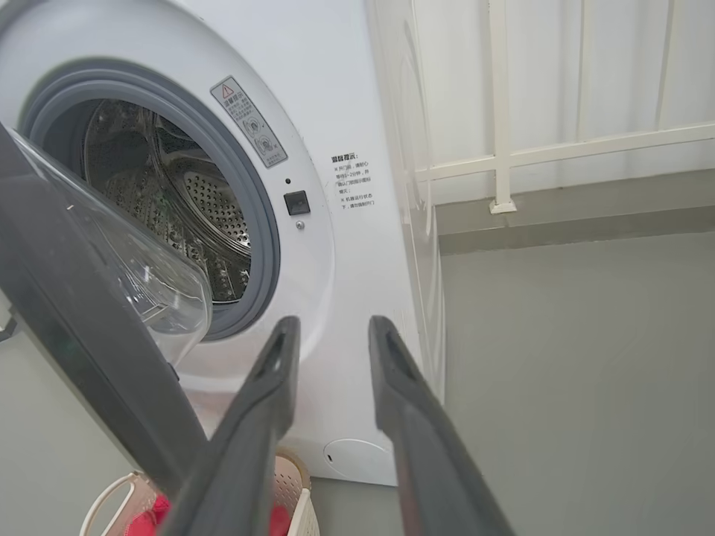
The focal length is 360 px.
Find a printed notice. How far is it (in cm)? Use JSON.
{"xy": [229, 94], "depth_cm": 30.0}
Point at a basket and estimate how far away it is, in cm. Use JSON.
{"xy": [291, 477], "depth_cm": 45.5}
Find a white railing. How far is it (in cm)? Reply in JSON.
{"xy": [506, 158], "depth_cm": 95.8}
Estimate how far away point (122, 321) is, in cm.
16.9
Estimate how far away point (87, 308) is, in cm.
14.9
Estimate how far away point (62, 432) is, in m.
0.807
